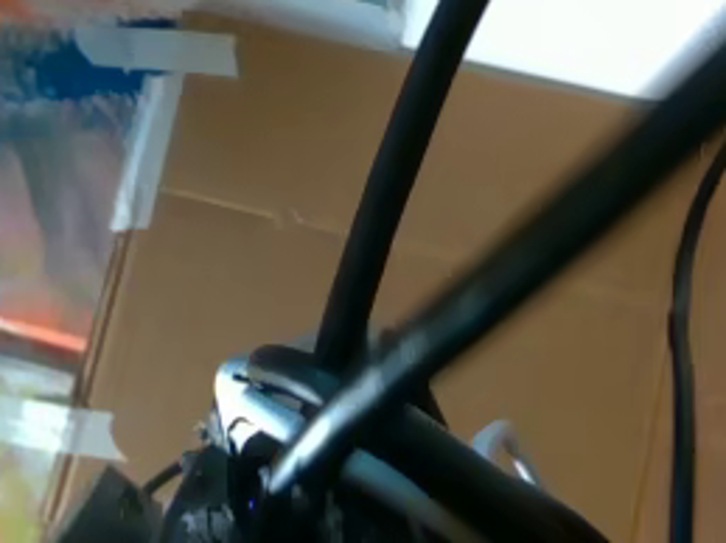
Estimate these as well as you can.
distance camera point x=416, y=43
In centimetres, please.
103.0 cm

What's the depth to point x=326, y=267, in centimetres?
101.4 cm

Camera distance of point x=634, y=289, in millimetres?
1027 mm

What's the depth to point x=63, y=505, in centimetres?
97.7 cm

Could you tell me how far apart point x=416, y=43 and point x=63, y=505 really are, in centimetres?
64.3 cm

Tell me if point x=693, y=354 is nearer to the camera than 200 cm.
yes

